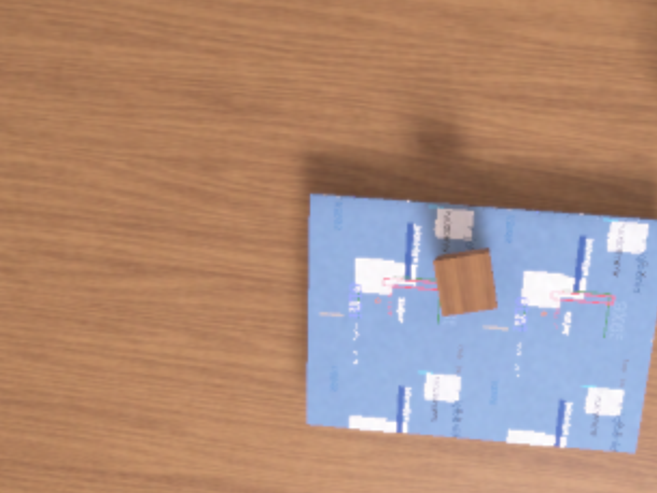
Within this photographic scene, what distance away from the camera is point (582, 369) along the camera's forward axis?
29.1 centimetres

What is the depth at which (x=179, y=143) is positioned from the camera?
34.8 cm

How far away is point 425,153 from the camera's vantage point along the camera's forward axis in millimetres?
317

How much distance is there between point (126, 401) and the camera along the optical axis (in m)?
0.371

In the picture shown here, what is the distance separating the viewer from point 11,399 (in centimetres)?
38.8
